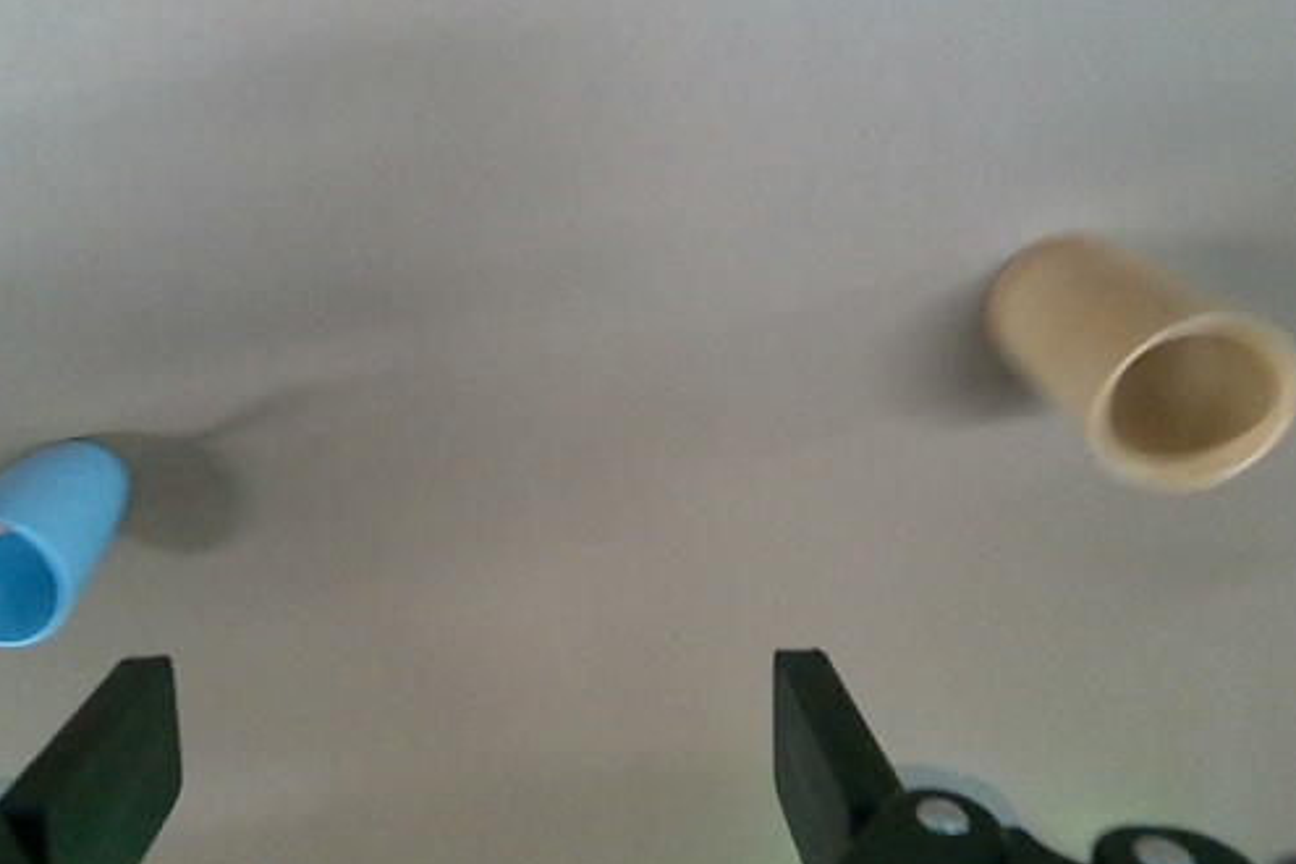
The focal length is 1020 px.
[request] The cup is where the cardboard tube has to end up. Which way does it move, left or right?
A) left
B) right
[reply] A
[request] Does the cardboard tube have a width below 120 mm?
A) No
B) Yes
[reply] B
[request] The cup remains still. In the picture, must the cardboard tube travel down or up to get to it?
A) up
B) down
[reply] B
